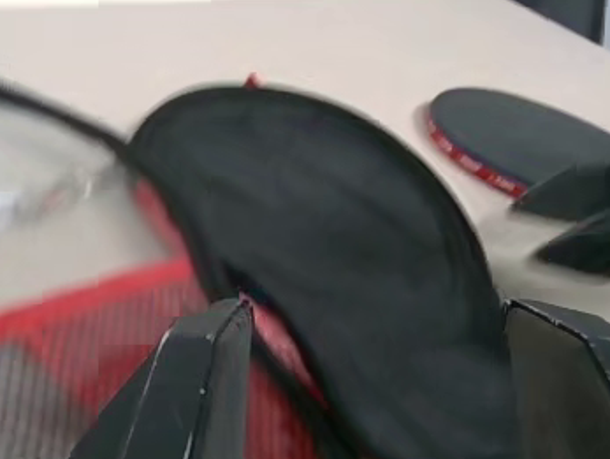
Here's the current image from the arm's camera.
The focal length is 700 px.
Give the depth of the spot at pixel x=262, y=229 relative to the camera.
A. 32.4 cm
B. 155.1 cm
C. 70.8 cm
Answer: A.
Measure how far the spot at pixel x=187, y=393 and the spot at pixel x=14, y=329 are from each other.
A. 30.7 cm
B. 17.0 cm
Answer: B.
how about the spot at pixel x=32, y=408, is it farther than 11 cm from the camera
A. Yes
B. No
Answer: A.
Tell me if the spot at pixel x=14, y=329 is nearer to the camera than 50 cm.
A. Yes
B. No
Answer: A.
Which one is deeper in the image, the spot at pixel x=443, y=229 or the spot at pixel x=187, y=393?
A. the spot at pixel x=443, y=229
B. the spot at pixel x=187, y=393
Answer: A.
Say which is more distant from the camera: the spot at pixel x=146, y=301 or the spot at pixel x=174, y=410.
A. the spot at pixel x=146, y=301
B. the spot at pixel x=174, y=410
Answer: A.
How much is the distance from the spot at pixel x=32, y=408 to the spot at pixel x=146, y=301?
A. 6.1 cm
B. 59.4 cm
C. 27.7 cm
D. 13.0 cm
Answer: A.
